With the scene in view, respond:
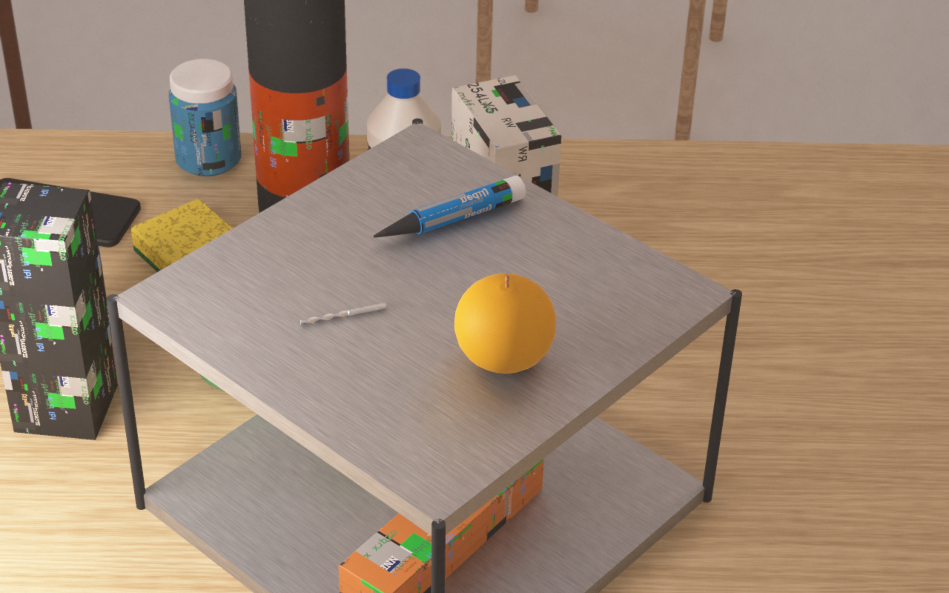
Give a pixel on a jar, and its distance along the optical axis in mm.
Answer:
[204,117], 1693 mm

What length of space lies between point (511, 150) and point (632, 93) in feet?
6.386

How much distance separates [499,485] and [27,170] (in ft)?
2.595

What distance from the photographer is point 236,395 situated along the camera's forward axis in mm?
1208

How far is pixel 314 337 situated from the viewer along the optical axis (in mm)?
1239

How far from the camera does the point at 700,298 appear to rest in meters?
1.281

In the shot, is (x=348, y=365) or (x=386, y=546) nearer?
(x=348, y=365)

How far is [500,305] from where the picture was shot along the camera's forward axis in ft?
3.857

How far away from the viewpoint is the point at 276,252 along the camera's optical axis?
1312 millimetres

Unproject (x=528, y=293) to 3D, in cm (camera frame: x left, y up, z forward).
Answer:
(-3.6, 0.2, 118.5)

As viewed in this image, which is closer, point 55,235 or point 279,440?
point 55,235

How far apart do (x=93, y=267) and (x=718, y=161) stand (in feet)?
2.186

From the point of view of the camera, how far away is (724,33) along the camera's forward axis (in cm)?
359.3

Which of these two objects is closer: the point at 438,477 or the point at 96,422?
the point at 438,477

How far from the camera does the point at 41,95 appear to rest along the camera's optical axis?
132.64 inches

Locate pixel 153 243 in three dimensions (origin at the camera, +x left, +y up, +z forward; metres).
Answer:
(0.290, 0.048, 1.616)

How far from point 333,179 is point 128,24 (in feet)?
7.588

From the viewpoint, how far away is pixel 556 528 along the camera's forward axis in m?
1.371
